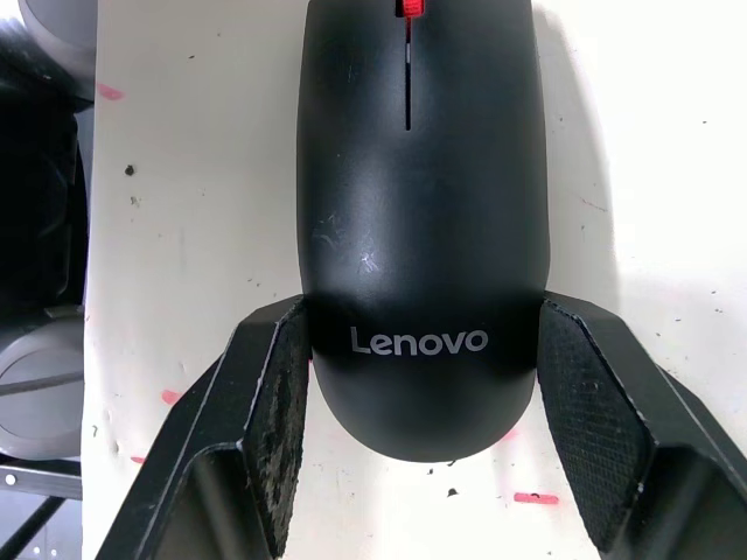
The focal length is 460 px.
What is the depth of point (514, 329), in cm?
8.7
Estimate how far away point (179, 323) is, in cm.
13.3
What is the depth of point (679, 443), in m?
0.05
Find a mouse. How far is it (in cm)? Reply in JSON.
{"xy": [424, 238], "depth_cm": 8.4}
